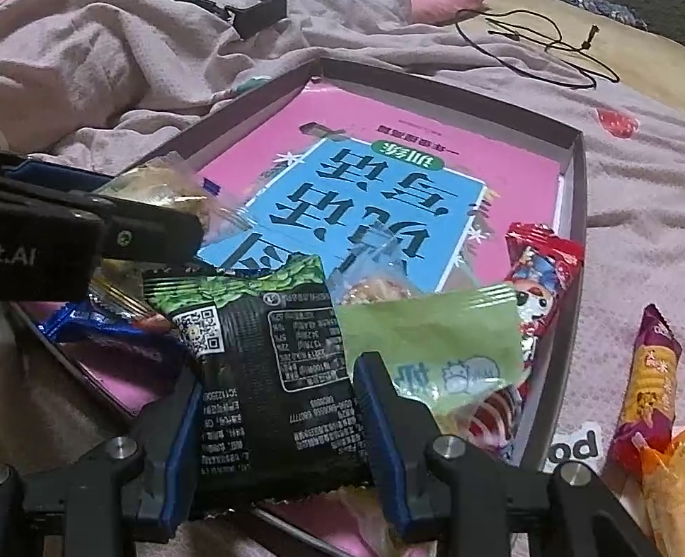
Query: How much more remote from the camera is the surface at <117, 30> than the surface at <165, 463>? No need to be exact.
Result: 22 centimetres
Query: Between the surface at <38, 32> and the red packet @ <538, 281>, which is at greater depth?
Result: The surface at <38, 32>
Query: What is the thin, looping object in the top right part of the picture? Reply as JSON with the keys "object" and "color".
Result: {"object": "cable", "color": "black"}
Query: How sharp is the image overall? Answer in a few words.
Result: Fairly clear but slightly soft
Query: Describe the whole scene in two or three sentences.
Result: A gripper with black and blue fingers holds a black packet with a green edge over a shallow tray-like box. The box contains assorted wrapped snacks and a pink and blue cover printed with Chinese characters. It rests on rumpled pinkish fabric, with a few more packets to the right and a thin black cable at the top.
